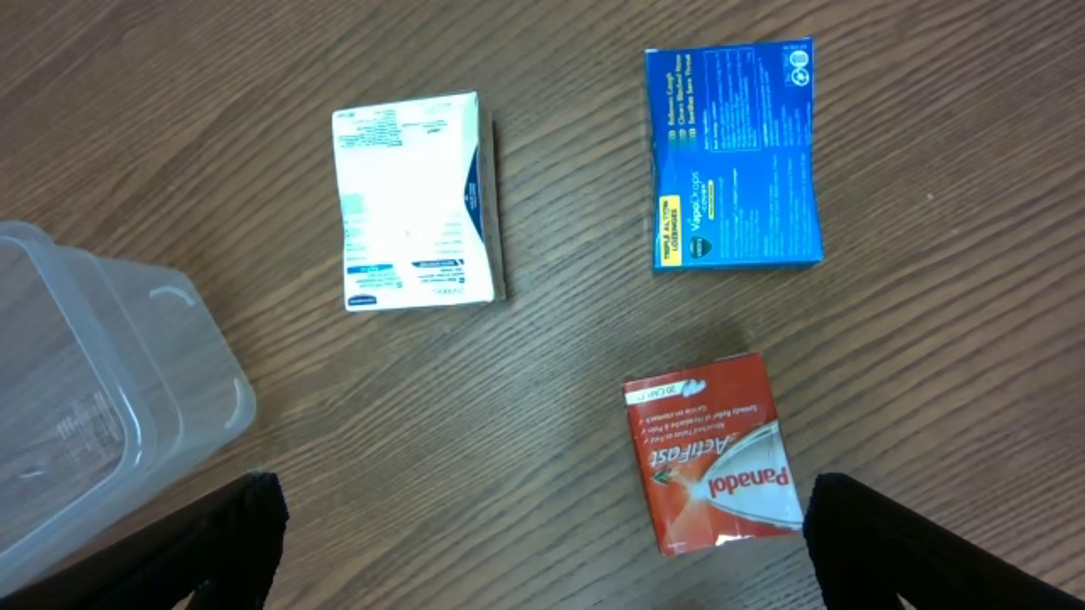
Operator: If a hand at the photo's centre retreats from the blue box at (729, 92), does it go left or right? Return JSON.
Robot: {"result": "left"}
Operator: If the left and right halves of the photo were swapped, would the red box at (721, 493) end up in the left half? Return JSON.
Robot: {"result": "yes"}
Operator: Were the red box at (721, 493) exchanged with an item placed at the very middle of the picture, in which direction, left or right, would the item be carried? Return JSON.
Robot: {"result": "right"}
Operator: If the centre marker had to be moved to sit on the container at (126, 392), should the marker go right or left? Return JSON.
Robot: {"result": "left"}
